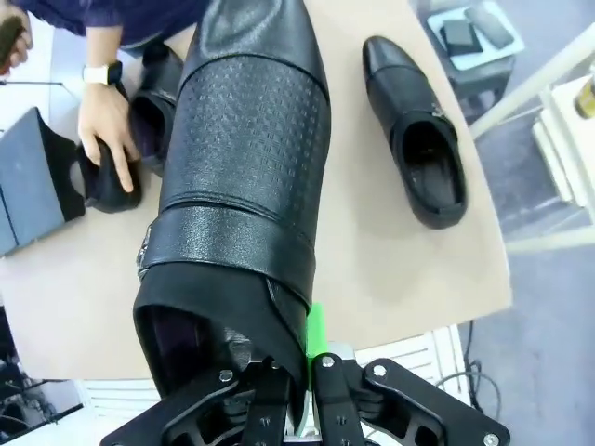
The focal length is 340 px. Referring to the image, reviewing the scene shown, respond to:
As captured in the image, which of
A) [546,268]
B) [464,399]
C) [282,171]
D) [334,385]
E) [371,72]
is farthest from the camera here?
[546,268]

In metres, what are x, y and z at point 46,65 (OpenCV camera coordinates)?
(-2.050, -1.343, 1.969)

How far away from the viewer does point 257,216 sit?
4.34 inches

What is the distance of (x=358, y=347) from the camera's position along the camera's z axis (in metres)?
0.449

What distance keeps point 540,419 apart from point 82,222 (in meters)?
1.868

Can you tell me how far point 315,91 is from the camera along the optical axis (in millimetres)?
135

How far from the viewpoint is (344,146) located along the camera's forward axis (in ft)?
1.465

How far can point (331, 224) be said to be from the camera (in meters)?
0.455

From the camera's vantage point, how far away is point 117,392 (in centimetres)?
75.8

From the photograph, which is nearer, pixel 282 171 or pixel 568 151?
pixel 282 171

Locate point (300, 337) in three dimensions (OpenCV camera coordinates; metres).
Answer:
(0.001, 0.037, 0.111)

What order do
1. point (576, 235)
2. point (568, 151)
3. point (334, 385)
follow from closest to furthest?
point (334, 385) → point (568, 151) → point (576, 235)

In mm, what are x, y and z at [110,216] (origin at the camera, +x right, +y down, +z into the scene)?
(-348, -26, 561)

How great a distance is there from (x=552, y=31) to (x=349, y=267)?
162.4 centimetres

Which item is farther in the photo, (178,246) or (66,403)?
(66,403)

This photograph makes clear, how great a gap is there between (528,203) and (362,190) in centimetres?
109.5

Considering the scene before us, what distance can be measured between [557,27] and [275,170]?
1.822 m

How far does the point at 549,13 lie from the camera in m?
1.047

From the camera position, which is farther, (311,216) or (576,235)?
(576,235)

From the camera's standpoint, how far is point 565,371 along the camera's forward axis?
3.499ft

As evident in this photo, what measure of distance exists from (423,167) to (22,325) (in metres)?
1.016

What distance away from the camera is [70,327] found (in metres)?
0.611

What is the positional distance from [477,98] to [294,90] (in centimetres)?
125.5
